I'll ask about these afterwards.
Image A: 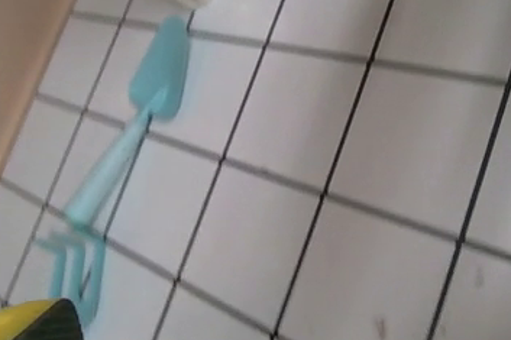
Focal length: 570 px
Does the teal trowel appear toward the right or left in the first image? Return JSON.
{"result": "left"}
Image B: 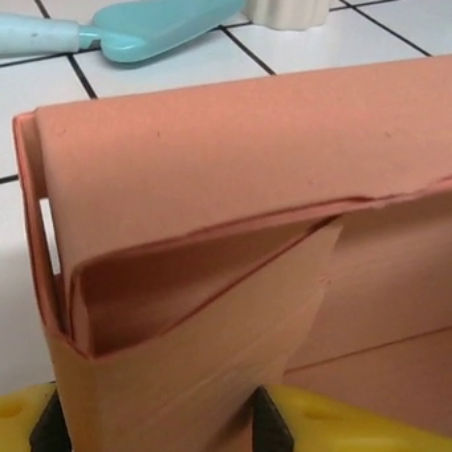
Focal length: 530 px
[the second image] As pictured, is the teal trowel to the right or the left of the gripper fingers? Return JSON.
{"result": "left"}
